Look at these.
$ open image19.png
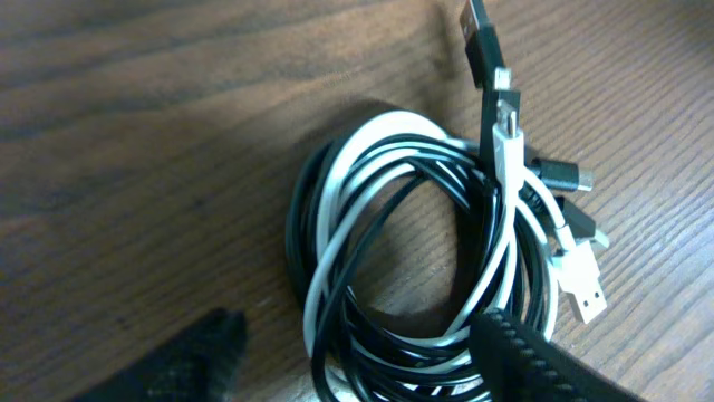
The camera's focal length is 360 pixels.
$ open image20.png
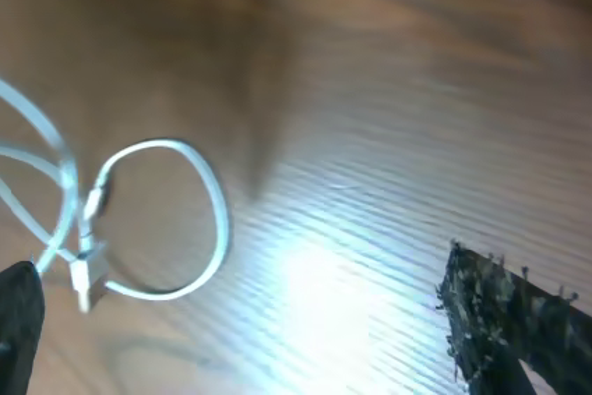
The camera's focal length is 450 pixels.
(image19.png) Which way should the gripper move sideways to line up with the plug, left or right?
right
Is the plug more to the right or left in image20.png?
left
